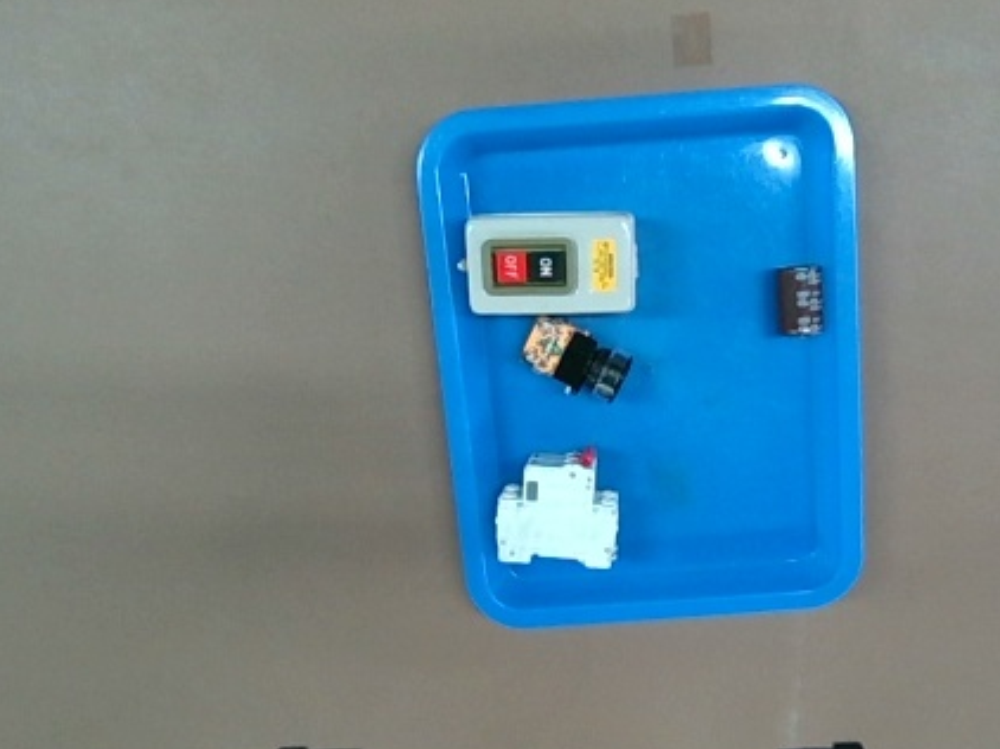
From the image, the width of the blue tray is estimated at 26.1 cm.
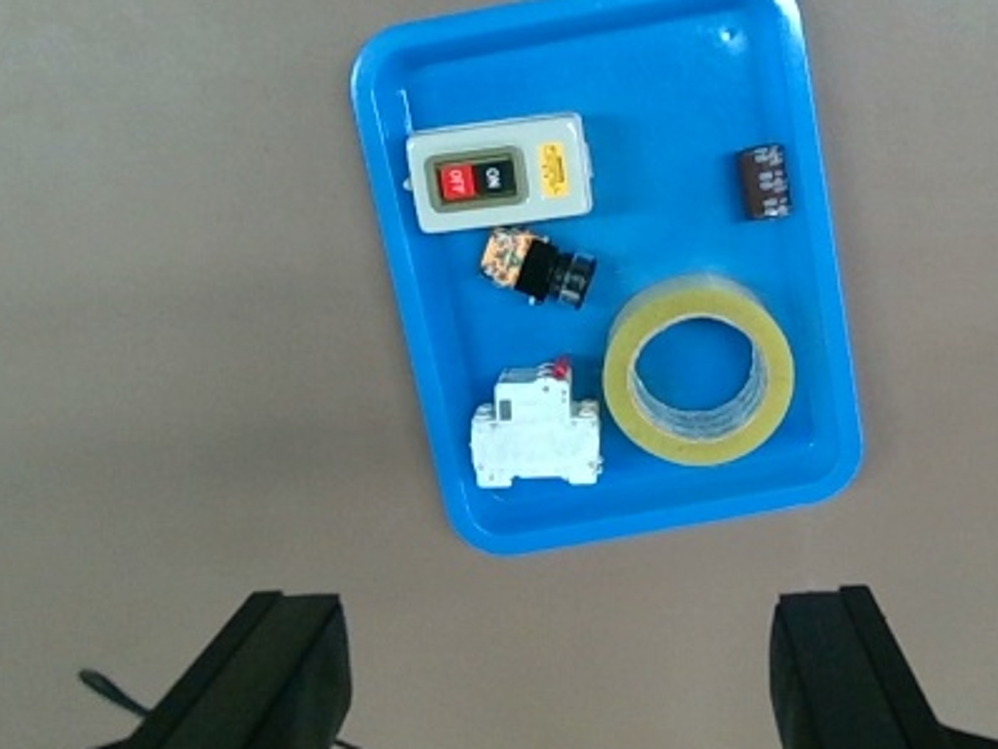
From the image, the width of the tape is estimated at 11.6 cm.
